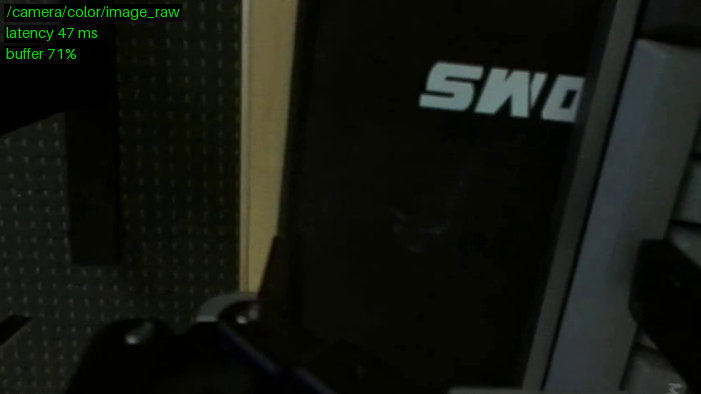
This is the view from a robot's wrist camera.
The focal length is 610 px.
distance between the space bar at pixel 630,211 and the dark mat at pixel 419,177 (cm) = 6.1
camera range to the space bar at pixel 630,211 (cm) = 16.5
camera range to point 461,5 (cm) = 17.3
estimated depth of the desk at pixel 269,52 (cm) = 17.9
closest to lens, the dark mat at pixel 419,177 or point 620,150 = point 620,150
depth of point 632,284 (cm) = 16.2
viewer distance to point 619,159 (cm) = 16.4
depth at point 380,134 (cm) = 18.4
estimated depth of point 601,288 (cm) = 17.3
